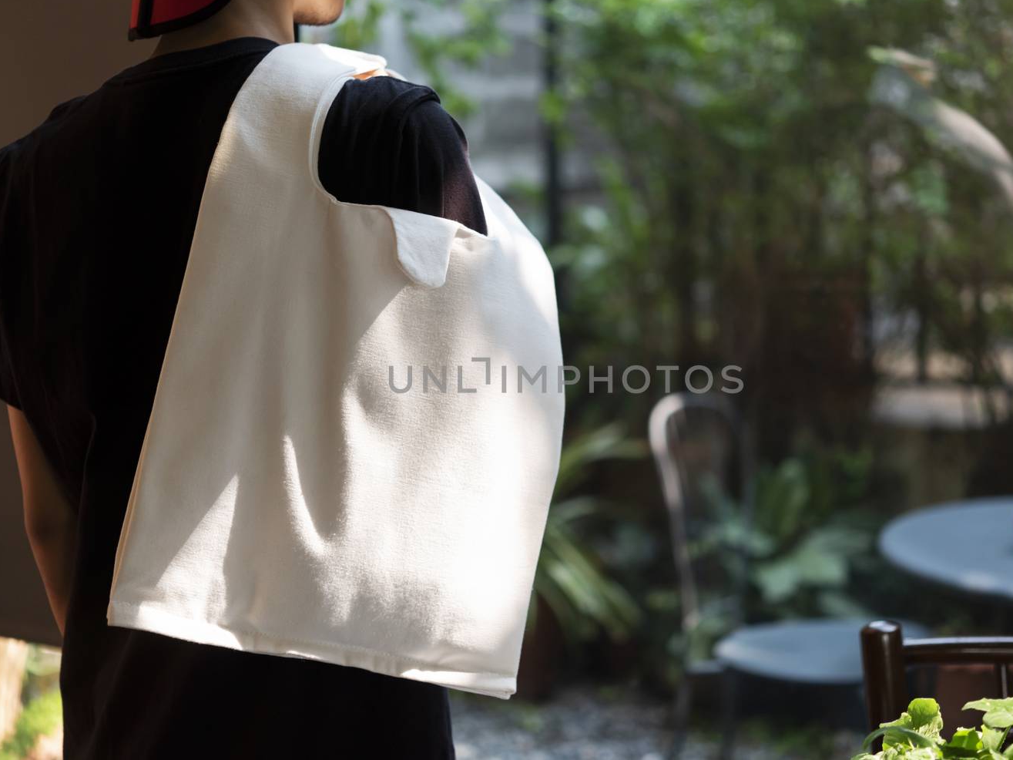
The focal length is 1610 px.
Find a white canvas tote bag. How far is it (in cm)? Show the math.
Pixel: (340, 424)
Edge pixels: (316, 48), (365, 665)
Size in pixels = sqrt((365 - 316)^2 + (665 - 48)^2) = 619 px
Physical size ≈ 50.7 cm
Distance = focal length * physical size / size in pixels = 1610 * 50.7 / 619 = 131.9 cm
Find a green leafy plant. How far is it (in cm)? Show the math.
Pixel: (571, 553)
Edge pixels: (578, 640), (591, 432)
Size in pixels = sqrt((591 - 578)^2 + (640 - 432)^2) = 208 px
Physical size ≈ 46.5 cm
Distance = focal length * physical size / size in pixels = 1610 * 46.5 / 208 = 359.9 cm
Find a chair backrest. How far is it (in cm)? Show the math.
Pixel: (690, 484)
Edge pixels: (692, 395), (700, 620)
Size in pixels = sqrt((700 - 692)^2 + (620 - 395)^2) = 225 px
Physical size ≈ 49.9 cm
Distance = focal length * physical size / size in pixels = 1610 * 49.9 / 225 = 357.1 cm
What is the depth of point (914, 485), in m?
3.397
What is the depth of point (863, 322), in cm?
347.1
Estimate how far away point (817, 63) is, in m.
3.417
